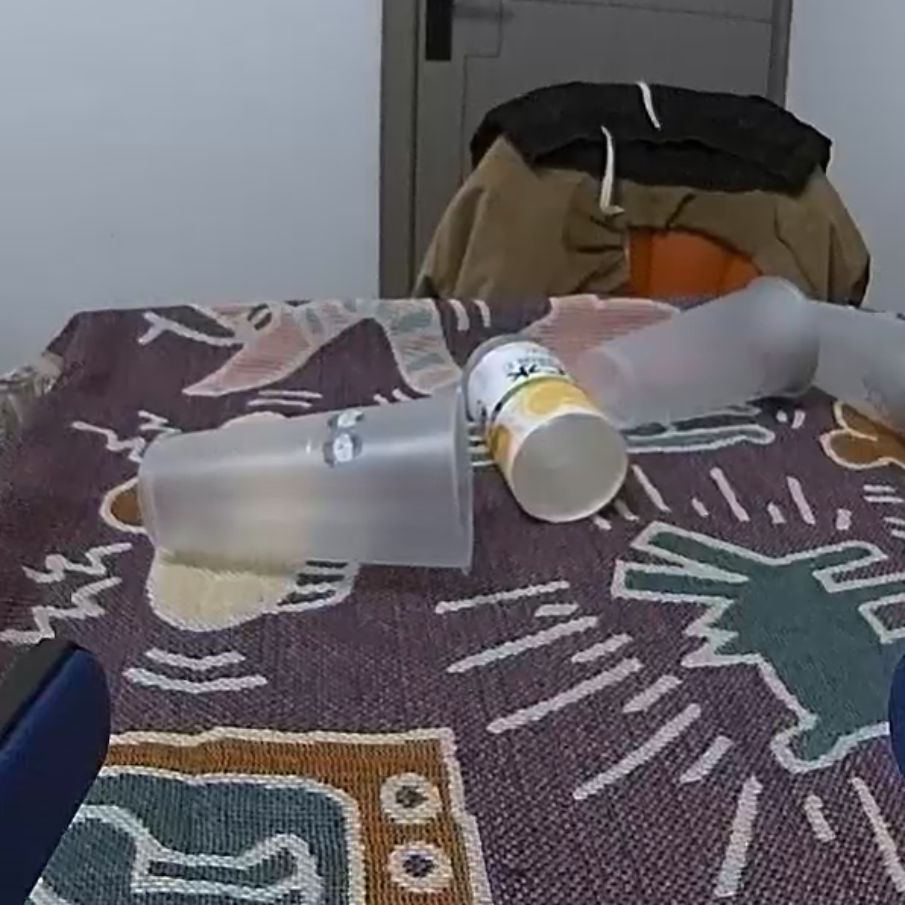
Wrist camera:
**Question:** Let me know the depth of the frosted plastic cup at <363, 485>.
**Answer:** 40.5 cm

**Question:** How wide is the frosted plastic cup at <363, 485>, for grasping purposes?
**Answer:** 6.8 cm

